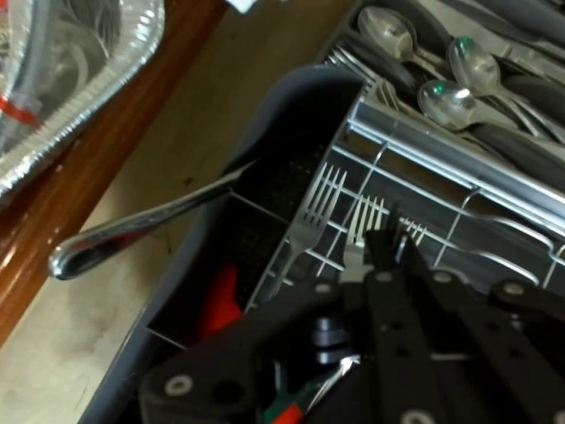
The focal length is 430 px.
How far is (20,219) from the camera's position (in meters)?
0.330

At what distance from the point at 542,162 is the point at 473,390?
1.256 feet

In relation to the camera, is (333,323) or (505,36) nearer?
(333,323)

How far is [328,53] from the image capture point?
40.9 cm

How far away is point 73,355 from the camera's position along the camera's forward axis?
401 mm

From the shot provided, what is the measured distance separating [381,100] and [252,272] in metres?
0.209

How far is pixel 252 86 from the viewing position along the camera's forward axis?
447 mm

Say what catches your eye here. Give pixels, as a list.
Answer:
- metal handle [150,224]

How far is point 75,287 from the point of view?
0.412 m

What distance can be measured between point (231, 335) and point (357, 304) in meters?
0.039

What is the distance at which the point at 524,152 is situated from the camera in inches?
15.77

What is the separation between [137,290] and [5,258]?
0.114 metres

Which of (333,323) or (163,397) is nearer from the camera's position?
(163,397)

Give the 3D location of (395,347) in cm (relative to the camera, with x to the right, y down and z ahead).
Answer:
(2.4, 2.8, 8.9)

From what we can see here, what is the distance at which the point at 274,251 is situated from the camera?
36.6 centimetres

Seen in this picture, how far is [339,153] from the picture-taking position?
378 millimetres

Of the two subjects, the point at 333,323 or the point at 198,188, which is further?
the point at 198,188

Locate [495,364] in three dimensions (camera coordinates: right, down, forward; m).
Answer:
(0.042, 0.030, 0.082)
